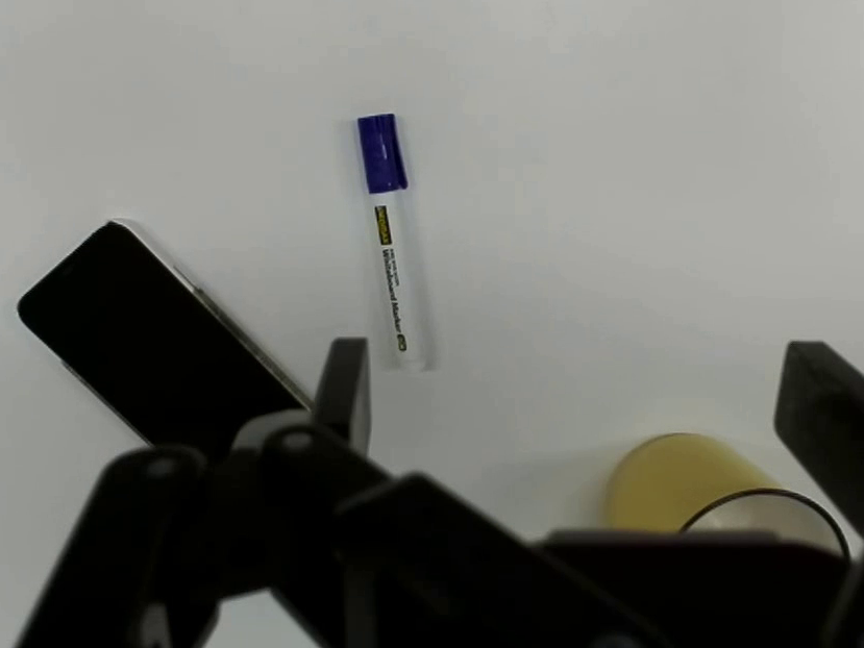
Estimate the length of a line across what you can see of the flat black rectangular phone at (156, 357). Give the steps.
Actual span ≈ 7.4 cm
Opposite edges: (108, 406), (211, 303)
Apparent span = √((211 − 108)² + (406 − 303)²) = 146 px
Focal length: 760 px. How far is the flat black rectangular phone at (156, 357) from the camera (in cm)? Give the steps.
Depth = focal length × actual span / apparent span = 760 × 7.4 / 146 = 38.5 cm
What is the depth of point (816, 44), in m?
0.394
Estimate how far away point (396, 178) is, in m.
0.376
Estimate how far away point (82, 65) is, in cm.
36.0
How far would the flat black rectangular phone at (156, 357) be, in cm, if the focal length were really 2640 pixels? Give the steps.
Depth = focal length × actual span / apparent span = 2640 × 7.4 / 146 = 133.8 cm
